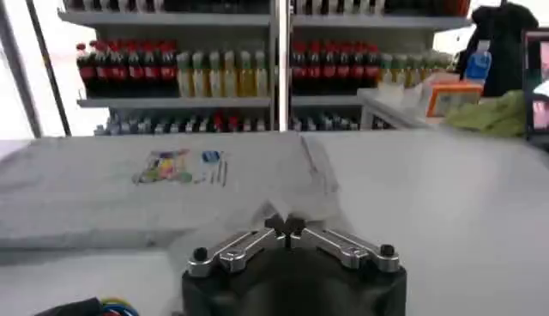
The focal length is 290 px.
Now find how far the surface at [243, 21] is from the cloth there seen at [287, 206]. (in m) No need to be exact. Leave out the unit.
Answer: 1.13
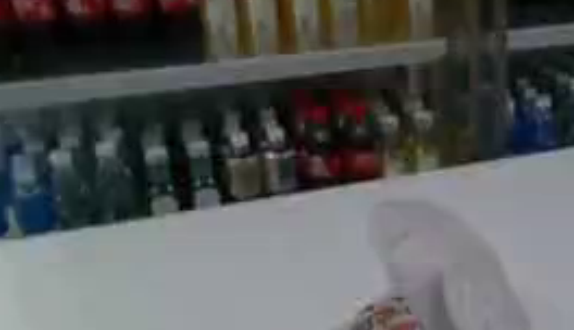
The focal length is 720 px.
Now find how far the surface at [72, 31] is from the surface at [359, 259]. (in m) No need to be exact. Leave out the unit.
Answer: 0.94
